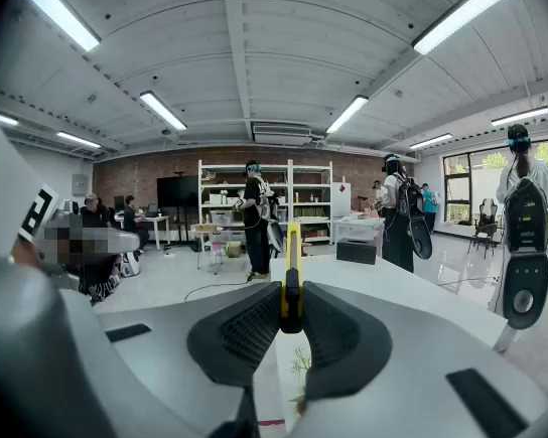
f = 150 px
[request] How far is the surface at <326, 188> from the tabletop at <374, 283>? (Unit: metres) No need to be exact.
[reply] ~3.3 metres
[request] Out of the tabletop at <374, 283> and the surface at <301, 134>, which one is the farther away?
[reply] The surface at <301, 134> is the farther one.
[request] Please tell me the depth of the surface at <359, 91> as seen from the camera. (Unit: metres) No need to be exact.
[reply] Estimated at 1.7 metres.
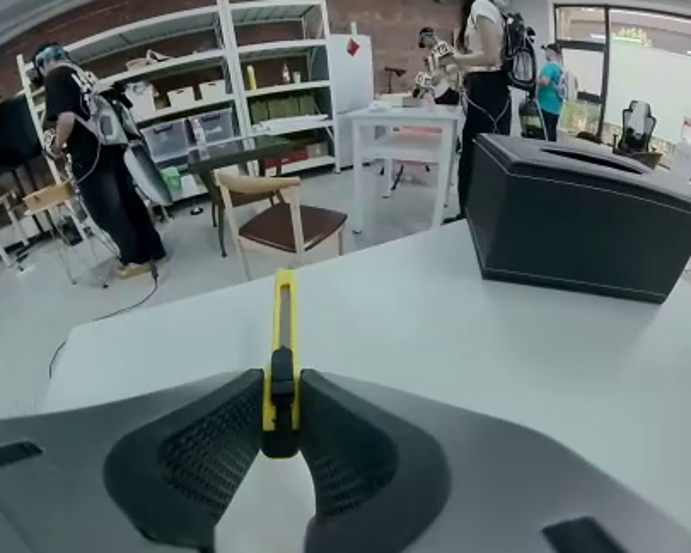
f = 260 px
[request] How far is the surface at <214, 122> from the surface at <350, 244>? (Unit: metres) No need to be exact.
[reply] ~1.7 metres
[request] Out of the surface at <191, 215> and the surface at <104, 279>, which one is the farther away?
[reply] The surface at <191, 215> is the farther one.
[request] Please tell me the depth of the surface at <376, 81> as seen from the camera. (Unit: metres) No need to be exact.
[reply] Estimated at 3.0 metres.
